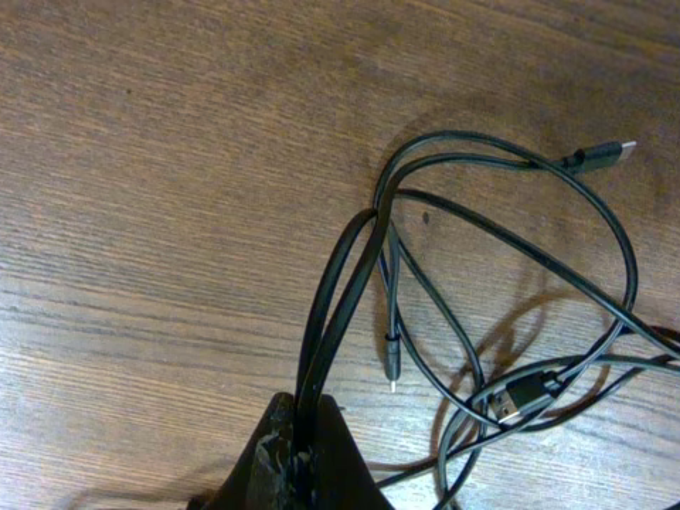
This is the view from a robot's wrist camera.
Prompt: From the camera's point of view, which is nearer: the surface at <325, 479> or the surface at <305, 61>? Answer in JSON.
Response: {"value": "surface at <325, 479>"}

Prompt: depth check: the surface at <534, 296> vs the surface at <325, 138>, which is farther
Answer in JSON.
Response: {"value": "surface at <534, 296>"}

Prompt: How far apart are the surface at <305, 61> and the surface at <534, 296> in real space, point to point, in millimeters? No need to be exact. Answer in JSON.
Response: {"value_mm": 141}

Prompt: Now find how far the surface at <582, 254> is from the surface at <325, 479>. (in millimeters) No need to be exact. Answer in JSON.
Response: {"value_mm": 185}

